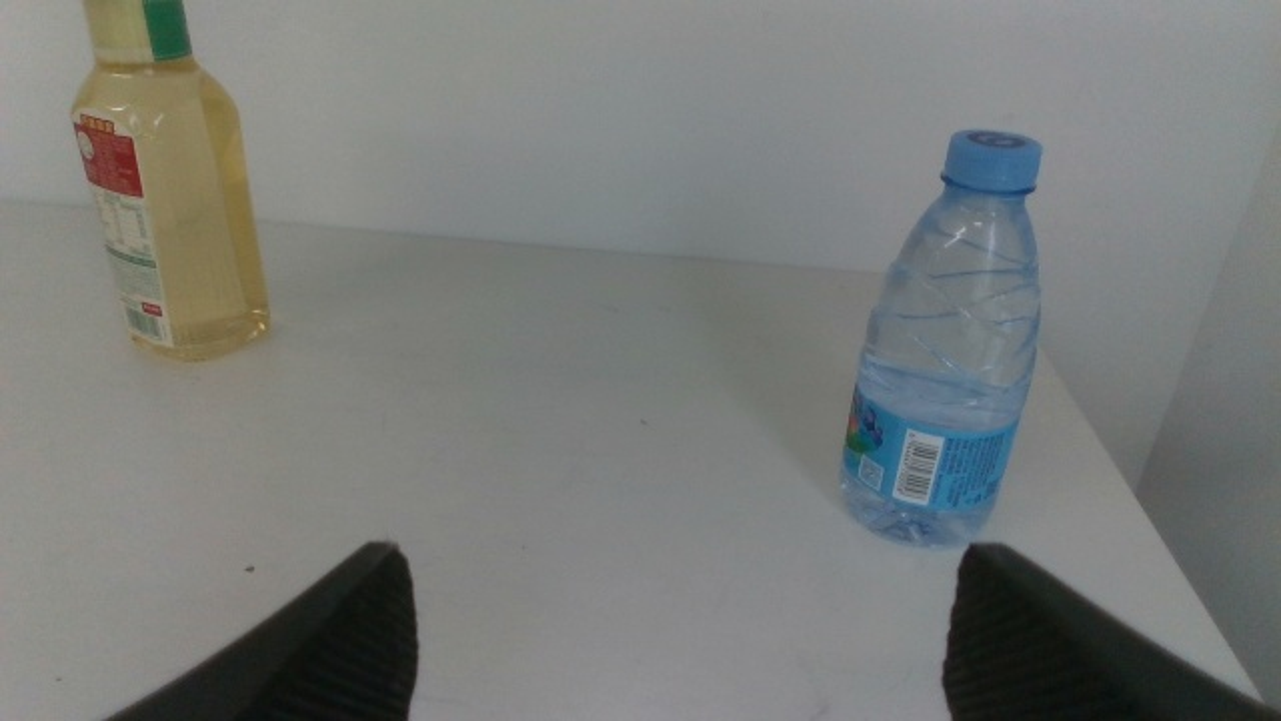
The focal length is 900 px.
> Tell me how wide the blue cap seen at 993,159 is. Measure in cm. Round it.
3 cm
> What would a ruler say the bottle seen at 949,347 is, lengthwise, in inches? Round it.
7 in
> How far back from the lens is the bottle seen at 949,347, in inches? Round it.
14 in
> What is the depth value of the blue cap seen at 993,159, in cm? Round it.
31 cm
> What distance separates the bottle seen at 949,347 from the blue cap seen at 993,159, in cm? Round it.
7 cm
